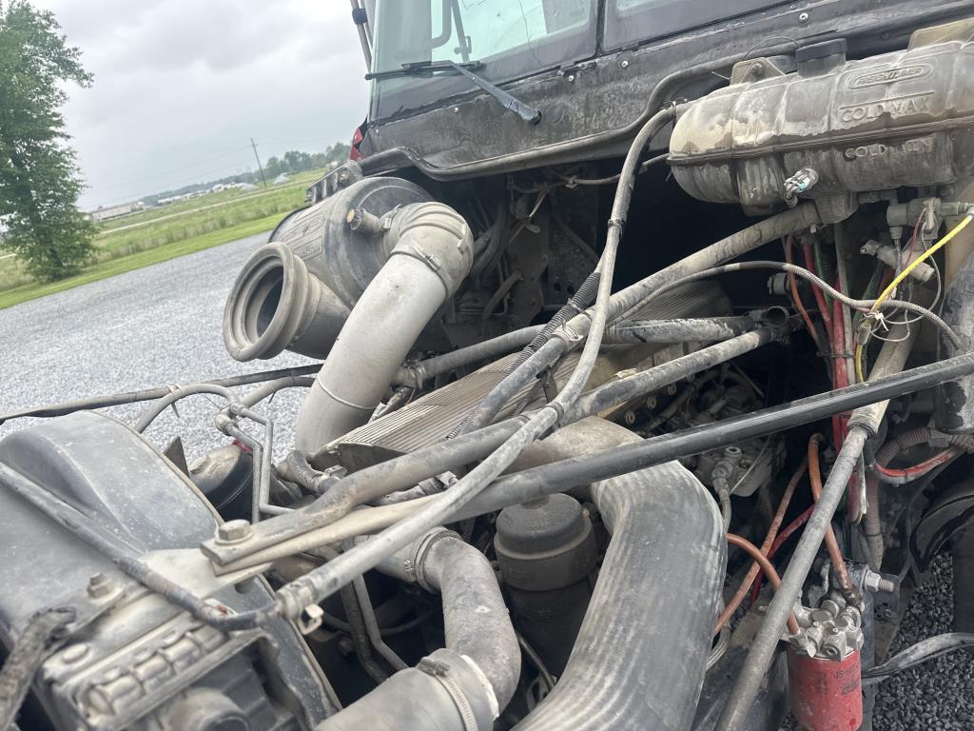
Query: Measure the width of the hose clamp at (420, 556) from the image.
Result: 0.09m
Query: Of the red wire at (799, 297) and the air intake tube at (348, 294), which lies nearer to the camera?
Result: the red wire
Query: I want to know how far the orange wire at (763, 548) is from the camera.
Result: 1.78m
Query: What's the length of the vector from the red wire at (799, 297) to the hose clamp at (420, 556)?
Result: 0.84m
